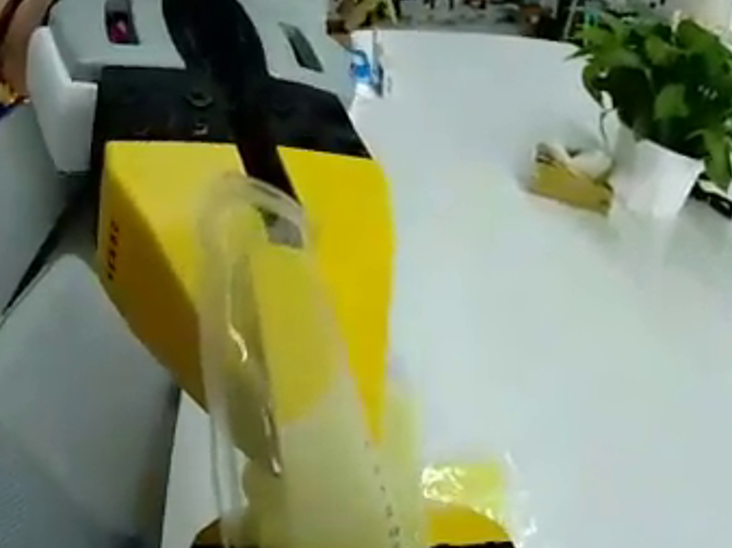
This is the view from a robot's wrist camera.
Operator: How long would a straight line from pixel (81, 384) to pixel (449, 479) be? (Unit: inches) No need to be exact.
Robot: roughly 12 in
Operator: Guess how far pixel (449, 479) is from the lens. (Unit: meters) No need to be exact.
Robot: roughly 0.31 m
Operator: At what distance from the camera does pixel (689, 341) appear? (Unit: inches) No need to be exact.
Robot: roughly 18 in
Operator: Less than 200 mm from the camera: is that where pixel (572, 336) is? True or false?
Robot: false
